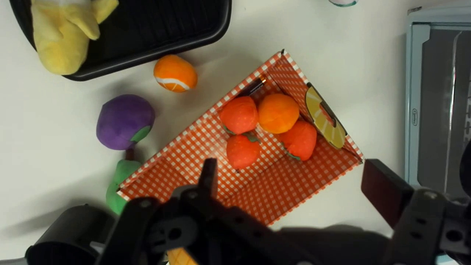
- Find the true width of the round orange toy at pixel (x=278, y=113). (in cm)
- 5.5cm
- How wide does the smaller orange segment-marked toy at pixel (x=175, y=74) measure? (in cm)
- 5.6cm
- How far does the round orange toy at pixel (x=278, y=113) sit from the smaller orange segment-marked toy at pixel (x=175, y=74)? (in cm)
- 14.3cm
